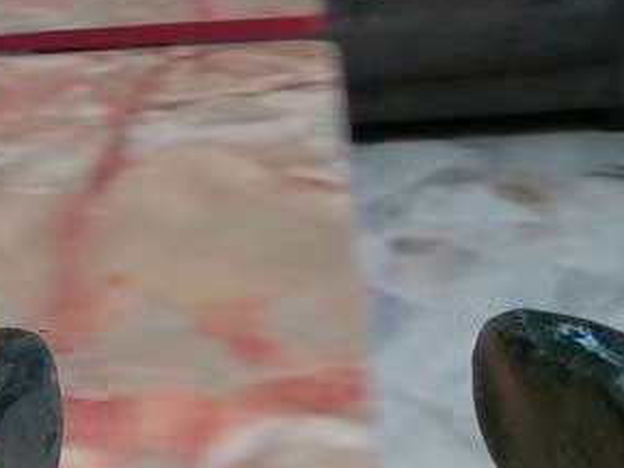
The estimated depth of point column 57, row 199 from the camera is 45.9 cm.
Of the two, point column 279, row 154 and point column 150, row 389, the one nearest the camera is point column 150, row 389.
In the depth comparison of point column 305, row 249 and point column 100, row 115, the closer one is point column 305, row 249.
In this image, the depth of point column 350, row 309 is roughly 34.6 cm.
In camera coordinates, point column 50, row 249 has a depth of 40.3 cm.
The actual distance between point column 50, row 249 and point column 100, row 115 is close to 21.6 cm.
